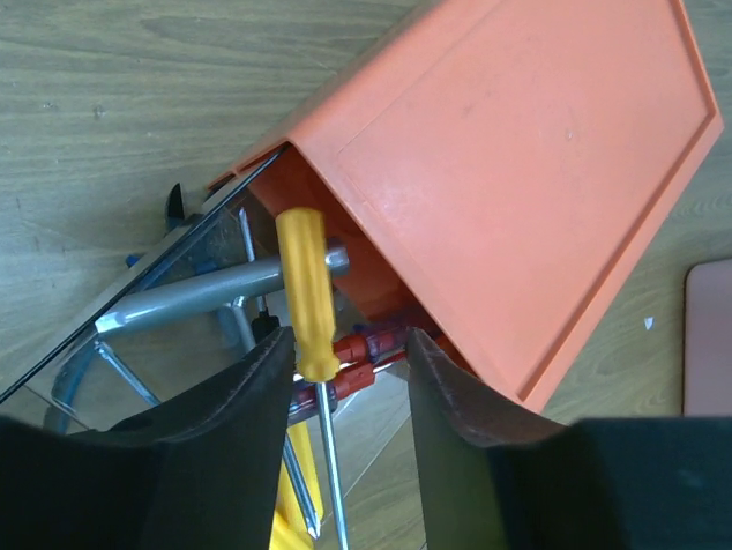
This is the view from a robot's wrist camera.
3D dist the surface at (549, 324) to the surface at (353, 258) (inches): 4
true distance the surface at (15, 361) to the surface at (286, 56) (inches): 9
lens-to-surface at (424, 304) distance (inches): 7
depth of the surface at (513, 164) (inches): 7
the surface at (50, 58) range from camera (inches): 9
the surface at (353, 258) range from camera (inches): 9
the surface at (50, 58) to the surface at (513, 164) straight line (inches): 9
